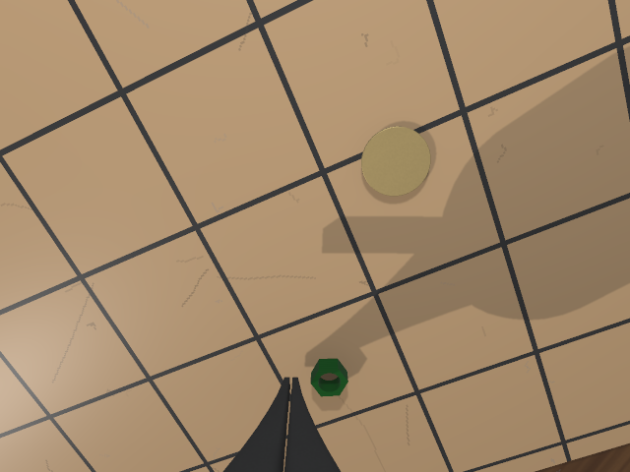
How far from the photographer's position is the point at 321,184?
131 millimetres

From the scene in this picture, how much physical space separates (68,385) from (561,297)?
0.660 feet

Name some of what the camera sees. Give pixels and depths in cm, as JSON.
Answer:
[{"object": "nut", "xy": [329, 384], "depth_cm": 15.3}, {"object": "coin", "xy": [396, 160], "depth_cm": 12.6}]

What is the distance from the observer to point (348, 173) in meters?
0.13

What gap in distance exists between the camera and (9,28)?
11.7 cm

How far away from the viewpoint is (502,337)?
149mm

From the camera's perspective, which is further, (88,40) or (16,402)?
(16,402)

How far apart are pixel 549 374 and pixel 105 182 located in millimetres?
186

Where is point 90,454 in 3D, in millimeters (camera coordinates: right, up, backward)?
(-101, -98, -169)

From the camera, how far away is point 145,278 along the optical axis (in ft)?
0.47

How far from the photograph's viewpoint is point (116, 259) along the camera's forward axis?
0.14 metres

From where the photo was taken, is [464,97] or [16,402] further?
[16,402]

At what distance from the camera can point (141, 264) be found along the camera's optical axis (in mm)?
141

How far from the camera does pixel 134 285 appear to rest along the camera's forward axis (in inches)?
5.65

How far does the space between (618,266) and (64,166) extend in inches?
7.94

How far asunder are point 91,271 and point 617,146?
7.53 inches

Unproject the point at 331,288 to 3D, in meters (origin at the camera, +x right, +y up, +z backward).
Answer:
(0.006, -0.020, -0.143)

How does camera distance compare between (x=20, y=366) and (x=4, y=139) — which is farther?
(x=20, y=366)
